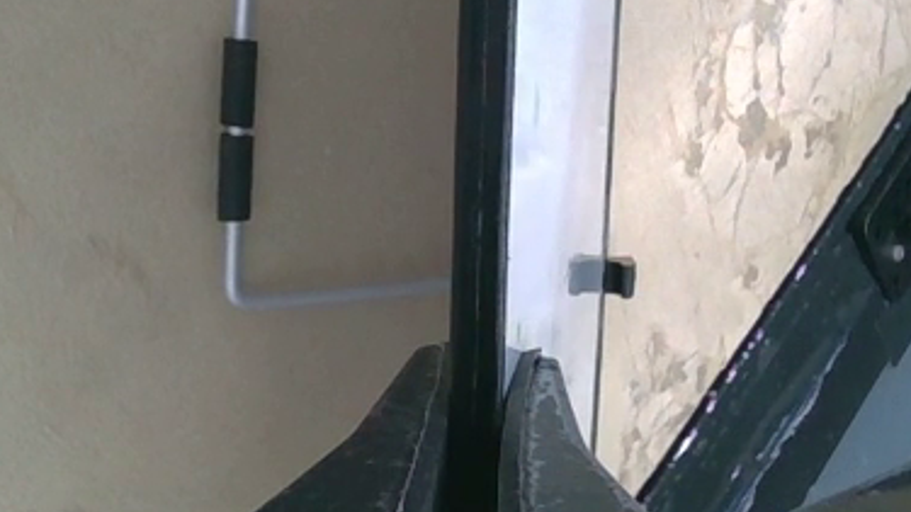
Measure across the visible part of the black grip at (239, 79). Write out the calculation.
True size ≈ 2.6 cm
Endpoints: (239, 40), (239, 127)
Size in pixels = 127 - 40 = 87 px
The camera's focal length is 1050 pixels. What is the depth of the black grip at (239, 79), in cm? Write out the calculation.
Depth = focal length × true size / size in pixels = 1050 × 2.6 / 87 = 31.4 cm
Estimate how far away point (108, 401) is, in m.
0.306
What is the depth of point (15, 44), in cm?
27.4
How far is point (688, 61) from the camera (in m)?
0.464
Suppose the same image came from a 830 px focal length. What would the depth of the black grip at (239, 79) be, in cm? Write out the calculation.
Depth = focal length × true size / size in pixels = 830 × 2.6 / 87 = 24.8 cm
